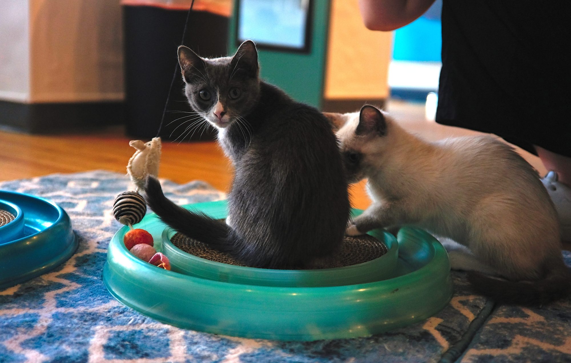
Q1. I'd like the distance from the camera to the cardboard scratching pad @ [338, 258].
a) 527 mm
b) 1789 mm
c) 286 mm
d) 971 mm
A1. d

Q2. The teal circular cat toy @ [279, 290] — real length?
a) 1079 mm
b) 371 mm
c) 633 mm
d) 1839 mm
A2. b

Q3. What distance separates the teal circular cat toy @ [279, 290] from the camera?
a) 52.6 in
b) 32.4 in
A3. b

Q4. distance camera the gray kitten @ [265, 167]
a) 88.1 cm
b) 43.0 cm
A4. a

